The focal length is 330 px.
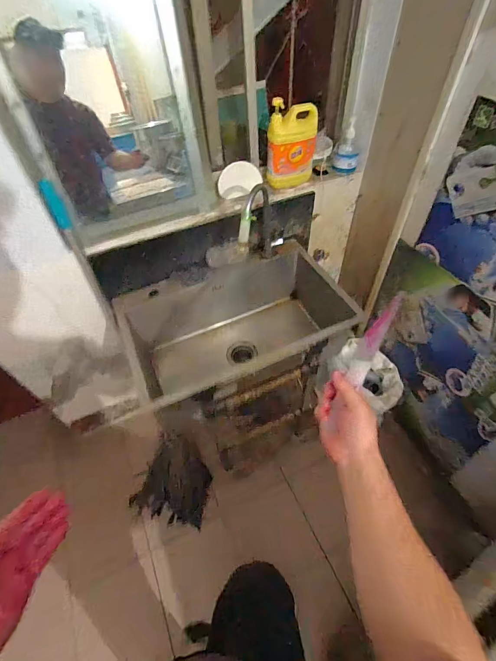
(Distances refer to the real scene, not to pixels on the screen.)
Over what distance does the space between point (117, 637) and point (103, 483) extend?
21.28 inches

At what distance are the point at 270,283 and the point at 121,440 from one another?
0.970 metres

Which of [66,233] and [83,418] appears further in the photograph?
[83,418]

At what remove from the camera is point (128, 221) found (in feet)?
3.117

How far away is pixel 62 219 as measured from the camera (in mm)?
852

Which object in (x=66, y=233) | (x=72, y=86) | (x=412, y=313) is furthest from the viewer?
(x=412, y=313)

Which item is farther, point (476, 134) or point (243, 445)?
point (243, 445)

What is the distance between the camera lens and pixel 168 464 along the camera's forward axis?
1426 mm

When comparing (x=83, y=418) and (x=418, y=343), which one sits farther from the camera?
(x=83, y=418)

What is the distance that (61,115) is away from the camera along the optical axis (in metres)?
0.755

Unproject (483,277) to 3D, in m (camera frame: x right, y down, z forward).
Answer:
(0.653, -0.148, 0.905)

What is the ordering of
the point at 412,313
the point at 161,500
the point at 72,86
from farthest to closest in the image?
the point at 161,500
the point at 412,313
the point at 72,86

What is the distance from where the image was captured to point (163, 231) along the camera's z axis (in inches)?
39.68

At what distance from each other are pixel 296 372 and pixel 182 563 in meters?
0.900

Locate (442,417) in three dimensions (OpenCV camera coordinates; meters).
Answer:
(0.742, 0.333, 1.244)

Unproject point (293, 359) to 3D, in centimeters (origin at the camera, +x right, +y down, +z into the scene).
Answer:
(13.6, 8.6, 97.4)

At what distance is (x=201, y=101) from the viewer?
34.21 inches

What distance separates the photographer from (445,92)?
0.806 m

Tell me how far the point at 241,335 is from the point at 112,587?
3.720ft

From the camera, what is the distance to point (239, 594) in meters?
0.786

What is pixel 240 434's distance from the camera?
147.8cm

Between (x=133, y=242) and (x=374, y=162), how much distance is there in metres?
0.860

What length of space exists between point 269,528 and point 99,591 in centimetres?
71.3
